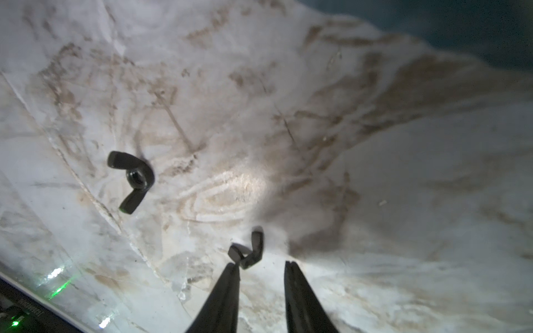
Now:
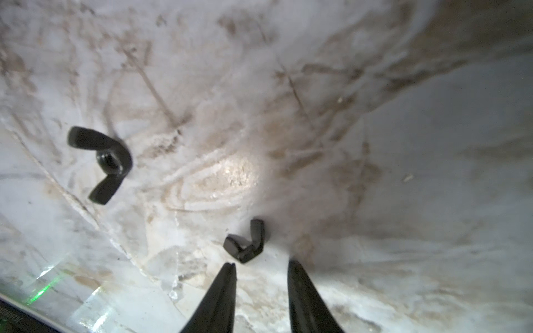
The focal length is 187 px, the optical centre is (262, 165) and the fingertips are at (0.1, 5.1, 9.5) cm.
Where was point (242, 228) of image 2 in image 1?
[244, 238]
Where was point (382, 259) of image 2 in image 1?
[364, 271]
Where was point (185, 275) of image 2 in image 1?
[193, 278]
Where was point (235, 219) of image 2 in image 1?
[239, 231]
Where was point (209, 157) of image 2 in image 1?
[218, 178]
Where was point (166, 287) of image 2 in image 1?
[176, 289]
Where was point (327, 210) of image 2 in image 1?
[316, 226]
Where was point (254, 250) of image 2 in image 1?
[254, 258]
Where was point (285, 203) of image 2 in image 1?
[281, 219]
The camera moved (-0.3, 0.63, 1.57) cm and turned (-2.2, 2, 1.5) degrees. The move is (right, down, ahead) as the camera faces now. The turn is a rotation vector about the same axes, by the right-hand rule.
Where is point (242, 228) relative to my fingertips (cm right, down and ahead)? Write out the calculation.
Match in image 1: (244, 238)
Lens distortion: small
Without the rotation = (244, 238) rotated by (2.2, -2, -1.5) degrees = (239, 231)
Parallax in x = 239 − 242 = -3 px, too small to triangulate
Estimated depth ≈ 9.1 cm
Right of the camera ≈ -1.0 cm
Down from the camera ≈ 2.9 cm
Offset = (right, down, depth) − fingertips = (-1.0, 2.9, 9.1) − (0.1, 5.1, 9.5) = (-1.1, -2.2, -0.4) cm
Is that point where the fingertips would close? no
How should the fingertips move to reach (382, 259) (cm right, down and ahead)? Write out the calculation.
Match in image 1: (364, 271)
Lens distortion: small
Without the rotation = (364, 271) rotated by (2.2, -2, -1.5) degrees = (356, 257)
Parallax in x = 356 − 382 = -26 px
Pixels from centre = 356 − 262 = 94 px
Depth = (focal length × move right − pixels from centre × move ahead) ÷ parallax = (187 × (-0.3) − 94 × 1.57) ÷ (-26) = (-56.1 − 147.58) ÷ (-26) = -203.68 ÷ (-26) = 7.8 cm
Right of the camera ≈ 5.0 cm
Down from the camera ≈ 3.7 cm
Offset = (right, down, depth) − fingertips = (5.0, 3.7, 7.8) − (0.1, 5.1, 9.5) = (4.9, -1.4, -1.7) cm
Is that point where the fingertips would close? no
